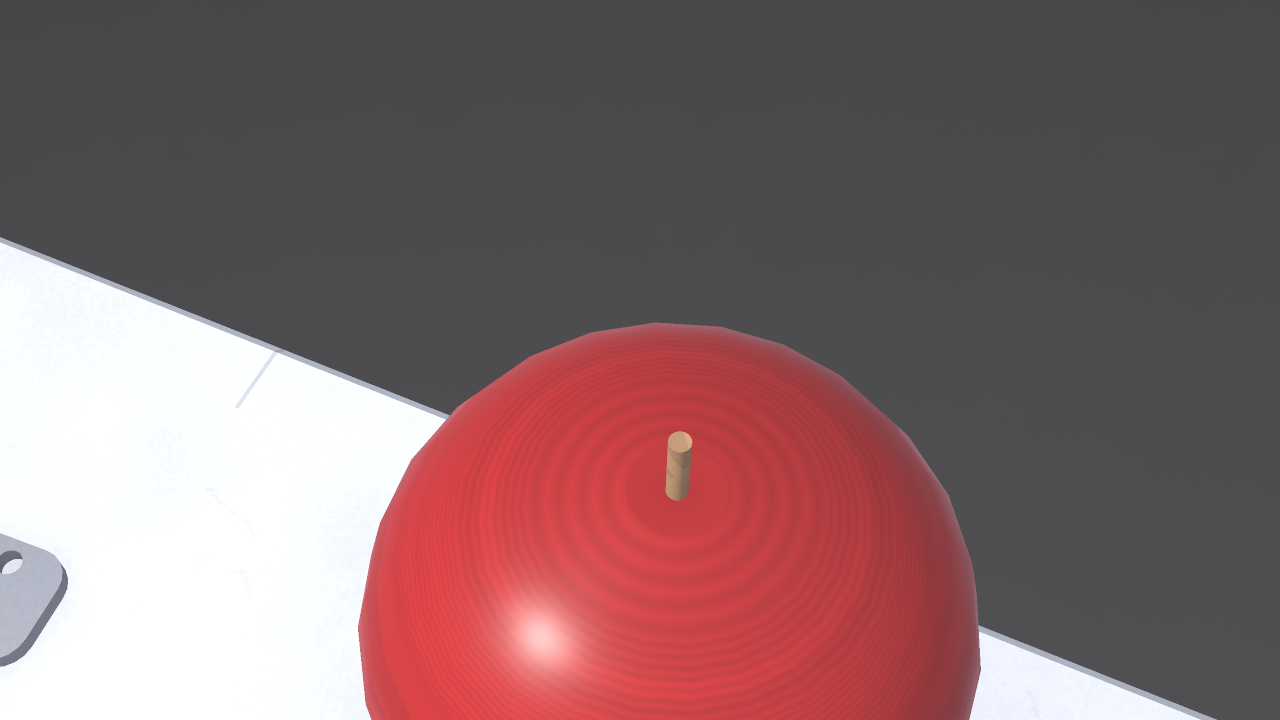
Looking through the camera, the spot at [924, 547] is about eighteen centimetres away.
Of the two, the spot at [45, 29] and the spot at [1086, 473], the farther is the spot at [45, 29].
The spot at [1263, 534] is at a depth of one hundred three centimetres.
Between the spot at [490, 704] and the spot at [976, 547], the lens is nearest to the spot at [490, 704].
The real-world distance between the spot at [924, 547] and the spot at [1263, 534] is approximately ninety-four centimetres.
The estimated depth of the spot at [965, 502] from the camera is one hundred four centimetres.
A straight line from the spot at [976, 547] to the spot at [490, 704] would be eighty-nine centimetres long.
